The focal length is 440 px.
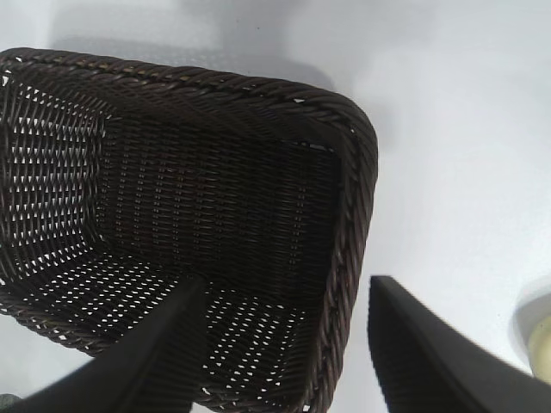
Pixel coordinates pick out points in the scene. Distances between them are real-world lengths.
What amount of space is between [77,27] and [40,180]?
0.464 ft

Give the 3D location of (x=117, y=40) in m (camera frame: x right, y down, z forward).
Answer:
(-0.136, -0.133, 0.378)

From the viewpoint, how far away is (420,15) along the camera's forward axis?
0.972 feet

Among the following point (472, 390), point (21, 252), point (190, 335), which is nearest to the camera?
point (472, 390)

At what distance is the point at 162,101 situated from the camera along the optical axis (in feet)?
0.97

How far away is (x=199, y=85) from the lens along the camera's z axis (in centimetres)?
24.2

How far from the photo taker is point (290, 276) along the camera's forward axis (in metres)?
0.33

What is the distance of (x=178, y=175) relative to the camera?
359mm

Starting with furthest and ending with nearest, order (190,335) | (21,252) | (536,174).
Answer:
1. (21,252)
2. (536,174)
3. (190,335)

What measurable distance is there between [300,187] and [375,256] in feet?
0.24

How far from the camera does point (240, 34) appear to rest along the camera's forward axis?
0.34 meters

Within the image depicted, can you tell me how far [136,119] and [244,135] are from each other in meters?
0.10

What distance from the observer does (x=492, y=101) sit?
0.924 feet

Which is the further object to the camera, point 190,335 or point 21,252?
point 21,252

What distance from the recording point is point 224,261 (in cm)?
34.5

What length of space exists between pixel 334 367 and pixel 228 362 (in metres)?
0.09

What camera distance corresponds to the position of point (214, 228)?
1.141ft

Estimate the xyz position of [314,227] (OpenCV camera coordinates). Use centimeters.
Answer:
(2.6, 2.3, 32.0)

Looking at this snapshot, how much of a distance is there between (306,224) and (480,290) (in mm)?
122

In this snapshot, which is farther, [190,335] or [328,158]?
[328,158]

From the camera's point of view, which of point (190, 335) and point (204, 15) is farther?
point (204, 15)

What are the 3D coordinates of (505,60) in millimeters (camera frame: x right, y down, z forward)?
(143, -85, 279)

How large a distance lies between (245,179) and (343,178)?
13.6cm
